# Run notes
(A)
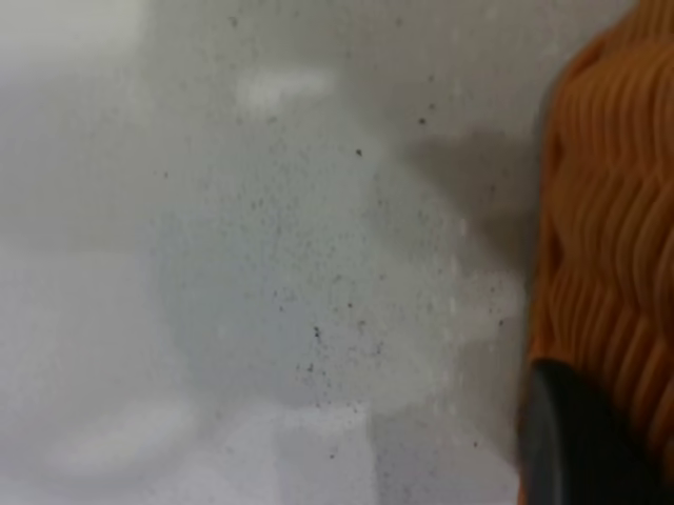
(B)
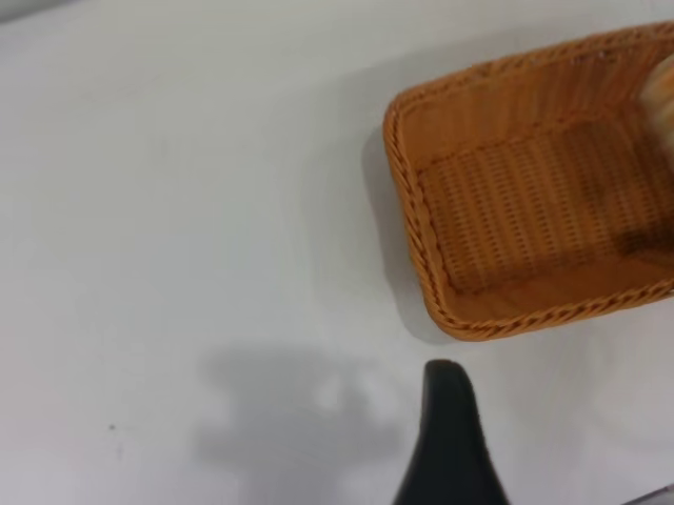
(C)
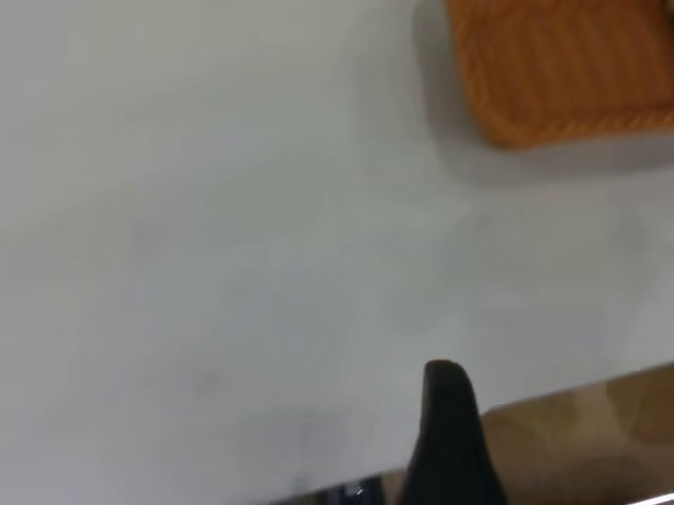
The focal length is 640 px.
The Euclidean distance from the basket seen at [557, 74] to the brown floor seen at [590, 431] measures 29.7 centimeters.
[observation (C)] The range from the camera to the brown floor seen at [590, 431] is 49.1 centimeters.
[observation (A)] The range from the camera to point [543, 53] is 15.0 centimeters.
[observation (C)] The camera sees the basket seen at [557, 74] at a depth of 55.8 centimeters.
